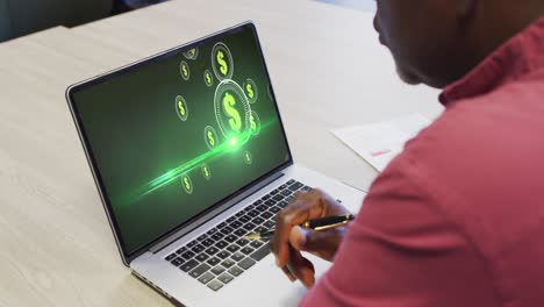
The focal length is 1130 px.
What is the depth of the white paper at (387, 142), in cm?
189.6
